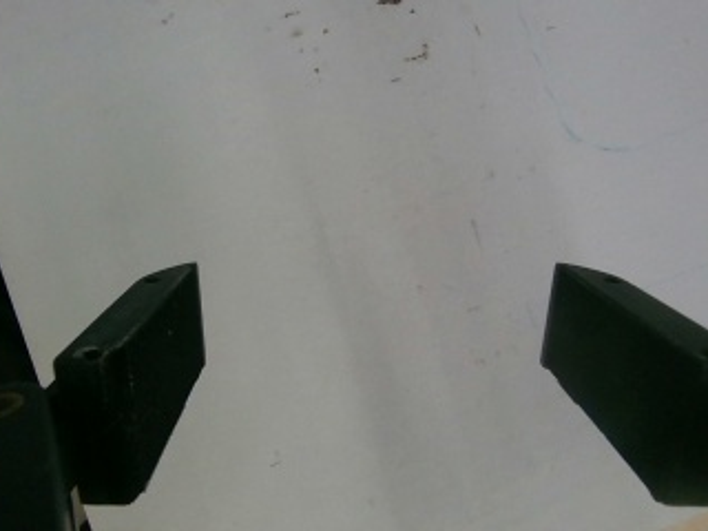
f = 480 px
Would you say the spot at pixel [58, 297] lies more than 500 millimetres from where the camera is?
no
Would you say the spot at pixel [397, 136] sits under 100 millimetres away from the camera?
no
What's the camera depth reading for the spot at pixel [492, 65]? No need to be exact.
about 257 millimetres
